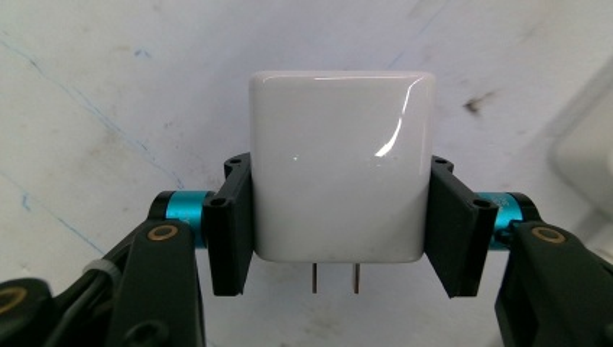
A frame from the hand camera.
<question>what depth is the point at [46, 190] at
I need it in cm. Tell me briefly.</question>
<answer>Along the camera's viewing axis, the point at [46, 190] is 15.1 centimeters out.</answer>
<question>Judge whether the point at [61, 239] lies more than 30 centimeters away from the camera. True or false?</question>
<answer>false</answer>
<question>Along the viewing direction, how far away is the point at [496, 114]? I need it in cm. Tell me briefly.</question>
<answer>Along the camera's viewing axis, the point at [496, 114] is 14.2 centimeters out.</answer>
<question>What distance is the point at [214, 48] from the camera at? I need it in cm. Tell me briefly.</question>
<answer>The estimated depth of the point at [214, 48] from the camera is 14.3 centimeters.</answer>
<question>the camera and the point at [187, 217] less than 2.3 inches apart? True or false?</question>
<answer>false</answer>
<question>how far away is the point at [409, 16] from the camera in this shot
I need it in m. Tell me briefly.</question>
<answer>In camera coordinates, the point at [409, 16] has a depth of 0.140 meters.</answer>
